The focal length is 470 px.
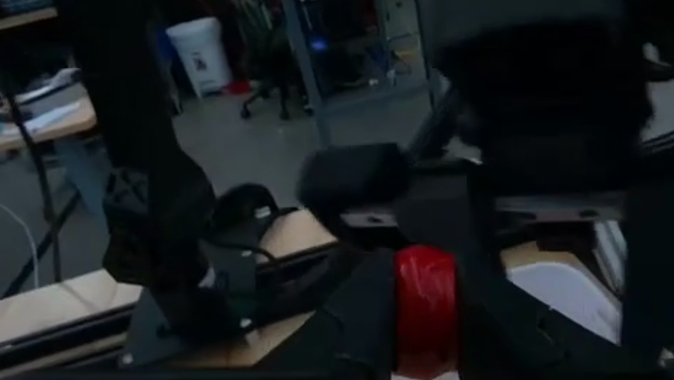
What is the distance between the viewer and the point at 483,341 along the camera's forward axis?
7.6 centimetres

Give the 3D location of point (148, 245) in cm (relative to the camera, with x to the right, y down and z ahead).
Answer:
(-15.0, 4.5, 38.9)

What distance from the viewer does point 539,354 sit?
59mm

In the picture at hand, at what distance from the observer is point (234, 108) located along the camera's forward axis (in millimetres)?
3749

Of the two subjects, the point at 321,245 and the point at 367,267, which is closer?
the point at 367,267

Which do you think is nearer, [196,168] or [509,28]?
[509,28]

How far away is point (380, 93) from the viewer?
7.591 ft

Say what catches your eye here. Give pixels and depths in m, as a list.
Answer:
- bigger red toy fruit (426, 309): 0.090 m

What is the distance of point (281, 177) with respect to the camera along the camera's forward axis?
250.4 centimetres

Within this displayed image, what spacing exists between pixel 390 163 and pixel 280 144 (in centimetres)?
277.0

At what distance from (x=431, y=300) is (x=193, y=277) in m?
0.373

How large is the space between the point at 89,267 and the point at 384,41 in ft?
6.858

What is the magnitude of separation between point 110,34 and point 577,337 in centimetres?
34.3

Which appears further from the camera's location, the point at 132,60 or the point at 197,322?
the point at 197,322

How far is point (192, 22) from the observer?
4020 mm

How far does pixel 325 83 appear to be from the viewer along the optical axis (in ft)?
8.517

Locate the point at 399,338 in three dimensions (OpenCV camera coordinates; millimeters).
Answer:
(12, 28, 89)

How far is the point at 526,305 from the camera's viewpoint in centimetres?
7.4
